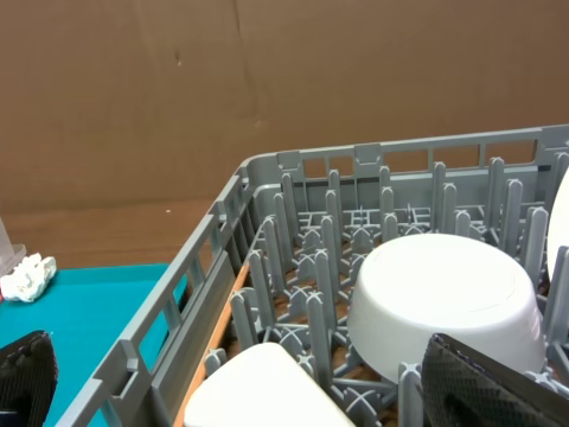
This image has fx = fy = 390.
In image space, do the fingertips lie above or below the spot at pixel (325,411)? Above.
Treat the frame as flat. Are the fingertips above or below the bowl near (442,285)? Below.
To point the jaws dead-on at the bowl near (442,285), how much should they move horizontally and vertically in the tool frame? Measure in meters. 0.121 m right; 0.062 m down.
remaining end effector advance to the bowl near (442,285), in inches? 4.6 in.
